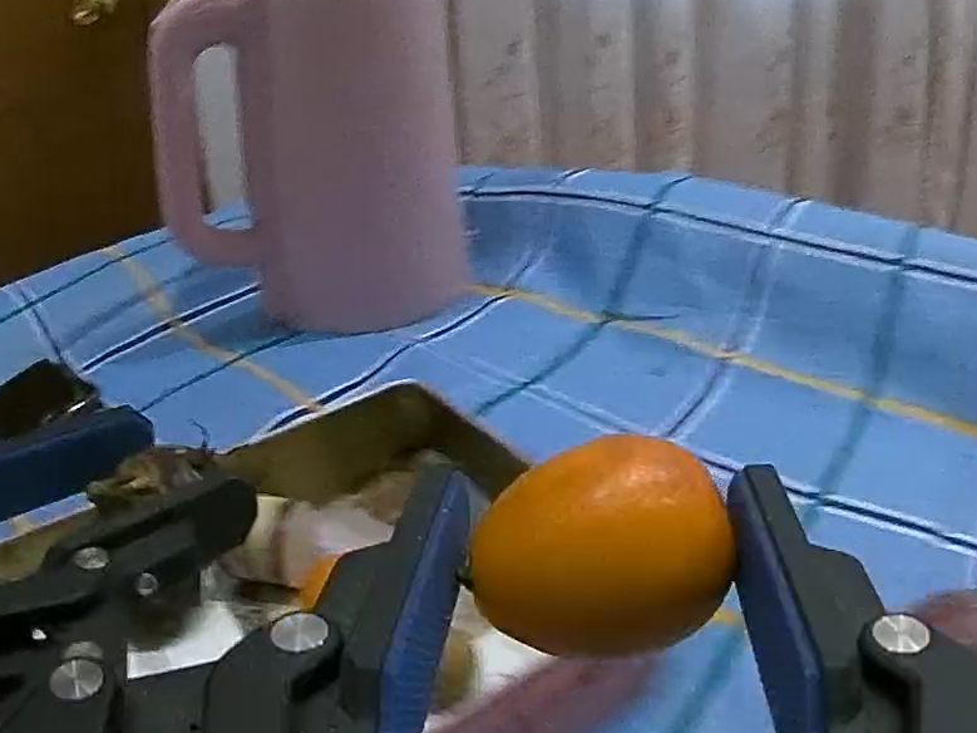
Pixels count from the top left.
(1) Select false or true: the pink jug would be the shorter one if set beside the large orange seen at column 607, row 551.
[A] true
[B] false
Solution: B
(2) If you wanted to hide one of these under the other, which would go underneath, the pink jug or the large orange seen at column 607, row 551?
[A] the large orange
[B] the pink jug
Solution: A
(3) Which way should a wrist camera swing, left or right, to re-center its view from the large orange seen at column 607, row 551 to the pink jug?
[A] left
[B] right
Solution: A
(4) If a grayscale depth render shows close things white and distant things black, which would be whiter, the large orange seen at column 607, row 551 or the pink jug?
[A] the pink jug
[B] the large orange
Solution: B
